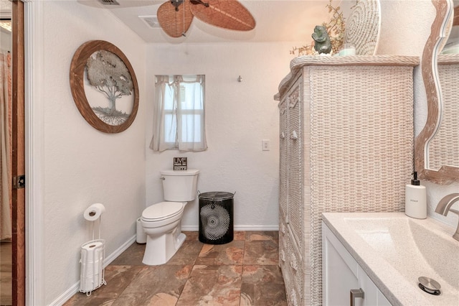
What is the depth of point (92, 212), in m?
1.70
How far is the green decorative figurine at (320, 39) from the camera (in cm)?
123.8
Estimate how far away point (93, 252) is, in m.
1.65
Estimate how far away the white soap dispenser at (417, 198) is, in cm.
95.8
